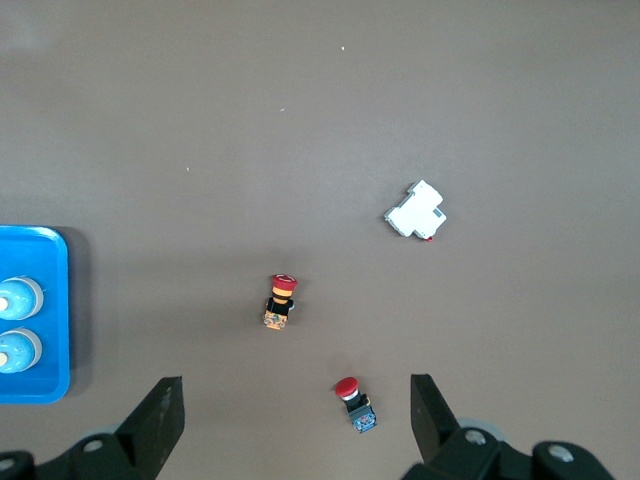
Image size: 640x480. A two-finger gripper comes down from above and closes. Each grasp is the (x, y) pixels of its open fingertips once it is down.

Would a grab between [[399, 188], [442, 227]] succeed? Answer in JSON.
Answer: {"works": true}

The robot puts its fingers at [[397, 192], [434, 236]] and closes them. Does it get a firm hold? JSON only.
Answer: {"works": true}

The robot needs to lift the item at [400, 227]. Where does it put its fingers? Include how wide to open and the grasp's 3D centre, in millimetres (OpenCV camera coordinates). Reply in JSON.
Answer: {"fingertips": [[396, 195], [436, 234]], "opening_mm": 87, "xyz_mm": [143, -41, 590]}

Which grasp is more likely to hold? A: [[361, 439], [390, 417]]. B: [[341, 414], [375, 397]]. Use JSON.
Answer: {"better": "B", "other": "misses"}

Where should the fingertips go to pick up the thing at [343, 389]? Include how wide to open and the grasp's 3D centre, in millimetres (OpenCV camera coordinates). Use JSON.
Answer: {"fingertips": [[340, 410], [372, 392]], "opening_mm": 58, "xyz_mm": [54, 253, 610]}

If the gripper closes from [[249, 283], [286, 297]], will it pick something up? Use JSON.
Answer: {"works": false, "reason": "finger_hits_object"}

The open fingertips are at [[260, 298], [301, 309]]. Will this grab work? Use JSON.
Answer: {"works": true}

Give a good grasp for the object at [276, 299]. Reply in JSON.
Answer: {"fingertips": [[263, 295], [300, 305]]}

